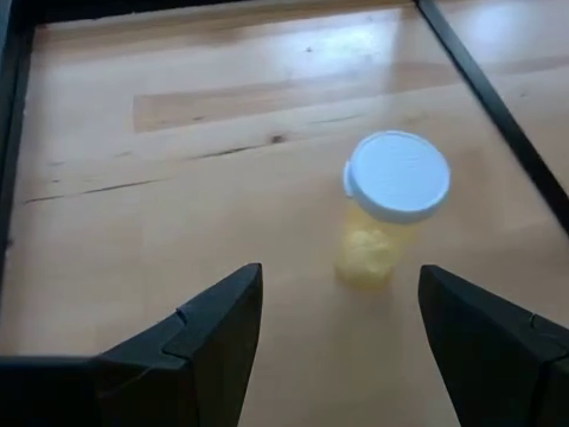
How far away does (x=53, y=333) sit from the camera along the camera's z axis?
0.478ft

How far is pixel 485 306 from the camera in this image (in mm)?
76

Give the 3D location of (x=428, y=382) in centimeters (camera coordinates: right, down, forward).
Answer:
(5.2, 6.1, 13.3)

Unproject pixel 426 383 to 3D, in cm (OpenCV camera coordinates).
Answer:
(5.1, 6.1, 13.3)

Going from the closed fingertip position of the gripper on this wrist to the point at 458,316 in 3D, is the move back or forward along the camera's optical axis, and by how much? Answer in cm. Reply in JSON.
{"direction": "back", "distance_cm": 2.6}

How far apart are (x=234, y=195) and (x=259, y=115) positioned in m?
0.048

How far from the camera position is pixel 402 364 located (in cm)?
13.6

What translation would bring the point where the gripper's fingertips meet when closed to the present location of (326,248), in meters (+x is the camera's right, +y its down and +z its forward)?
(-0.001, -0.005, 0.052)

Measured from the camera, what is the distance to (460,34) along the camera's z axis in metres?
0.223

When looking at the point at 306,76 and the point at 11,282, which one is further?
the point at 306,76

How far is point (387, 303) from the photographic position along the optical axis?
0.148 metres

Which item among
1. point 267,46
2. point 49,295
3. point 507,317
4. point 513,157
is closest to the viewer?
point 507,317

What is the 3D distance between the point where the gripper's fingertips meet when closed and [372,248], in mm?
24

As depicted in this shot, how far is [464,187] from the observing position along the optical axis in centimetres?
17.2

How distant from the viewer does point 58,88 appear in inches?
8.17

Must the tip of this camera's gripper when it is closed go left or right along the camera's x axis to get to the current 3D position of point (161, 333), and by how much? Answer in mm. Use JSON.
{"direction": "left", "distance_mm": 39}

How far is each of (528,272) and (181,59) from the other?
0.665 ft

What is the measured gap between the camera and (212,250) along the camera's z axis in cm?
16.2

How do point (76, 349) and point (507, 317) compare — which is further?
point (76, 349)

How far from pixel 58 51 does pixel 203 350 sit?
8.82 inches

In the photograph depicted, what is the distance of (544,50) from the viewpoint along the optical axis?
0.216m

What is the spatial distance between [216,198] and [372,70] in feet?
0.371

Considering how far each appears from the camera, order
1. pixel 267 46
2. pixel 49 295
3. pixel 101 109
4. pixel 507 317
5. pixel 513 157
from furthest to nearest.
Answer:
pixel 267 46
pixel 101 109
pixel 513 157
pixel 49 295
pixel 507 317

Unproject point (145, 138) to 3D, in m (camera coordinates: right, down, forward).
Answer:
(-0.067, -0.036, 0.191)

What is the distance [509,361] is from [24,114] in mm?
228

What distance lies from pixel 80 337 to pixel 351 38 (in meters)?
0.202
